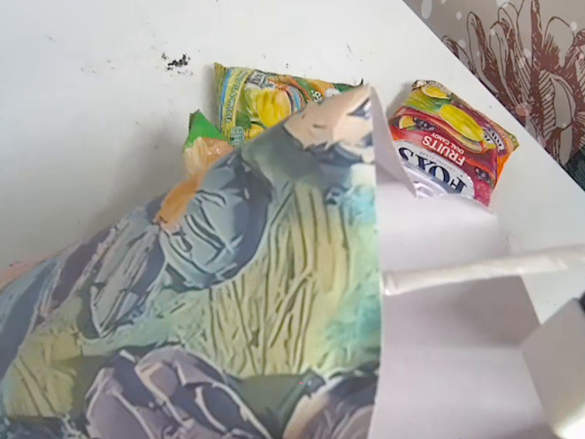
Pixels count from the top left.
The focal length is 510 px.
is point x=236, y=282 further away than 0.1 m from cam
yes

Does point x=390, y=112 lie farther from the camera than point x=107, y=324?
yes

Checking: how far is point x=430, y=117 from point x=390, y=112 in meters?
about 0.050 m

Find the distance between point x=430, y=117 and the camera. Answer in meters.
about 0.535 m

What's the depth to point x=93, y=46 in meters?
about 0.500 m

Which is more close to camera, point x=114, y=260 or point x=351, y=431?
point x=351, y=431

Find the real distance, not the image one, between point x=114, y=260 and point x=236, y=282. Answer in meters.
about 0.047 m

